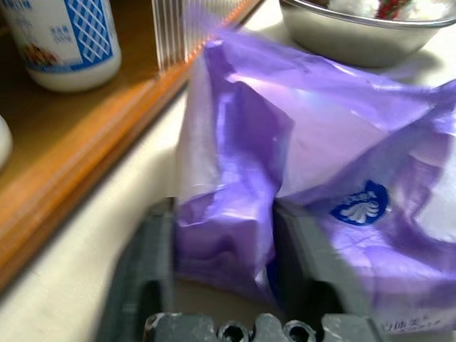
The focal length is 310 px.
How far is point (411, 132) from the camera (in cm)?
9.9
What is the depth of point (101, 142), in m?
0.157
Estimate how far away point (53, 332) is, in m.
0.108
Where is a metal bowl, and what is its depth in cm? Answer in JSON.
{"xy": [354, 40], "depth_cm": 23.4}
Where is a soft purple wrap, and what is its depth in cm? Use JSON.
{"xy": [318, 133], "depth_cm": 9.5}
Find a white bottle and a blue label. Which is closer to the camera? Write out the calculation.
White bottle: at (65, 37), depth: about 16.3 cm
Blue label: at (361, 209), depth: about 10.5 cm
Compare the depths: 10.5 < 16.3
Closer to the camera: blue label
